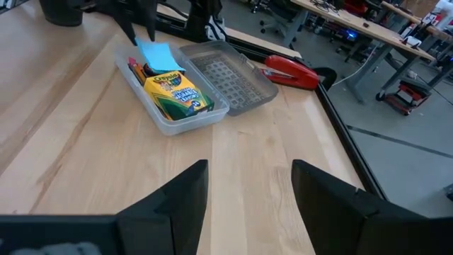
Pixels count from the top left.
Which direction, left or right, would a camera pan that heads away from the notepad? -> Right.
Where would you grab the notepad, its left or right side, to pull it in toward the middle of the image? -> Right.
